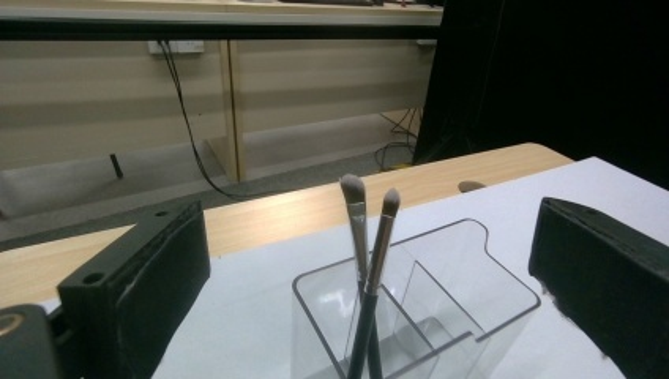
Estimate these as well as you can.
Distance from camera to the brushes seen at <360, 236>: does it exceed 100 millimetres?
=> yes
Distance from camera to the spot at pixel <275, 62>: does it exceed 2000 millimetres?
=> no
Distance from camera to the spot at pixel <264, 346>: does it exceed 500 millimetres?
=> no
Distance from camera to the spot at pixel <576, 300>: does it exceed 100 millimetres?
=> no
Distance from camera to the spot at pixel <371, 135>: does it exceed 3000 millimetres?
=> no
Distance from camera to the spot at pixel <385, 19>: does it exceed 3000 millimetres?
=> no
